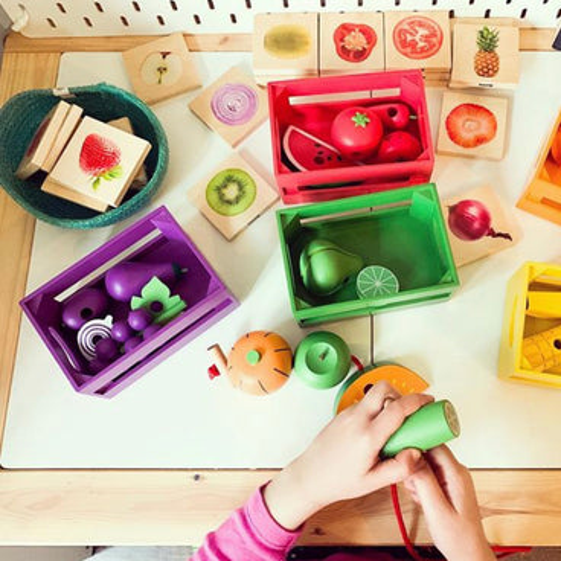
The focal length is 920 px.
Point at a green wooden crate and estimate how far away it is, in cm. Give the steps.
Position in the image: (375, 243)
Edge pixels: (285, 261), (447, 240)
Apparent size = √((447 − 285)² + (261 − 240)²) = 163 px
True size ≈ 14.4 cm
Depth = focal length × true size ÷ apparent size = 920 × 14.4 ÷ 163 = 81.3 cm
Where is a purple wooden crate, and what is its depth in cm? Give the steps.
Position in the image: (165, 339)
Edge pixels: (49, 349), (205, 259)
Apparent size = √((205 − 49)² + (349 − 259)²) = 180 px
True size ≈ 15.3 cm
Depth = focal length × true size ÷ apparent size = 920 × 15.3 ÷ 180 = 78.2 cm
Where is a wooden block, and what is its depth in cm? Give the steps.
Position in the image: (99, 160)
Edge pixels: (51, 177), (150, 145)
Apparent size = √((150 − 51)² + (177 − 145)²) = 104 px
True size ≈ 9.1 cm
Depth = focal length × true size ÷ apparent size = 920 × 9.1 ÷ 104 = 80.5 cm
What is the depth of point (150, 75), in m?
0.865
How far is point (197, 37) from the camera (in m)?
0.884
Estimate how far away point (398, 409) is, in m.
0.680
